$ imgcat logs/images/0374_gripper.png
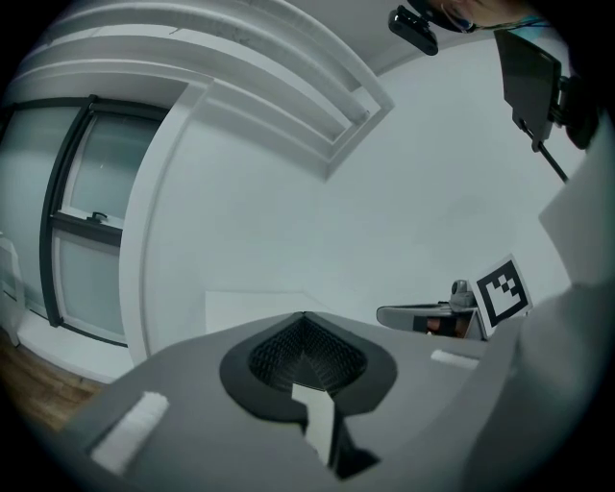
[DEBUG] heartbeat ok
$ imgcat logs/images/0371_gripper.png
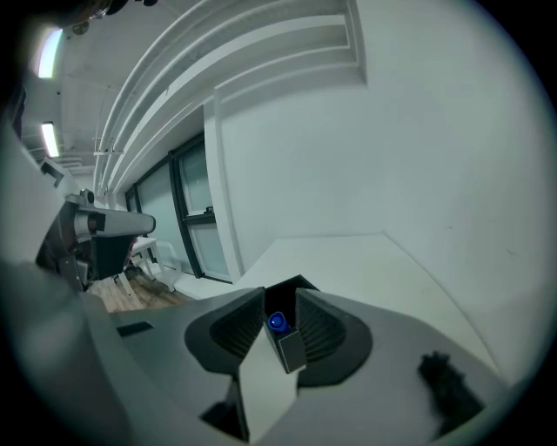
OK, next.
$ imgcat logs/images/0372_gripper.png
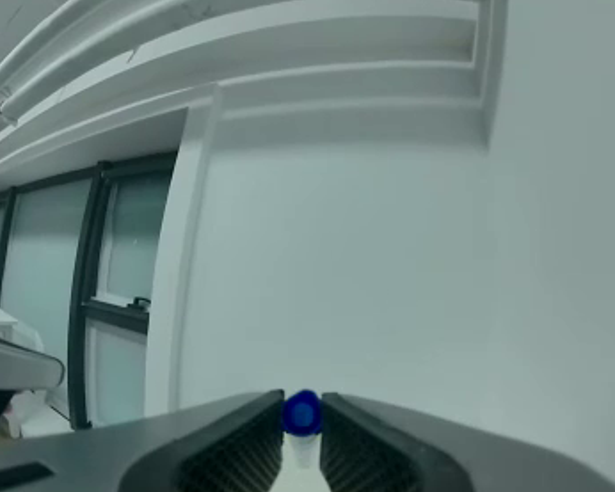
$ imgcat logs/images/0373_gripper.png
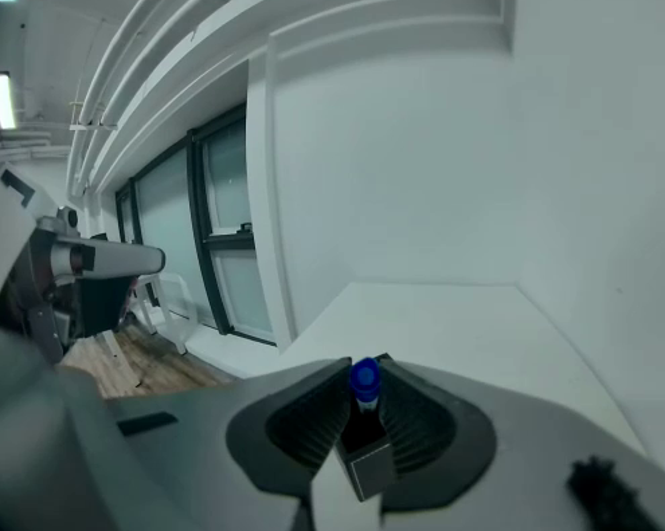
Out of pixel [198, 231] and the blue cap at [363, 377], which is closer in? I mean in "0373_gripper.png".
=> the blue cap at [363, 377]
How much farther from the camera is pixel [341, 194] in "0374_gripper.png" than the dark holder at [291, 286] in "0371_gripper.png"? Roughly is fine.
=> 26 inches
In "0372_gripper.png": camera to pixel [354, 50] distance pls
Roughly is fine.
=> 33 inches
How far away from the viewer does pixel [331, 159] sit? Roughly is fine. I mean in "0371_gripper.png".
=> 23 inches
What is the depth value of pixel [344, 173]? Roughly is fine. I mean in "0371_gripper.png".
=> 23 inches
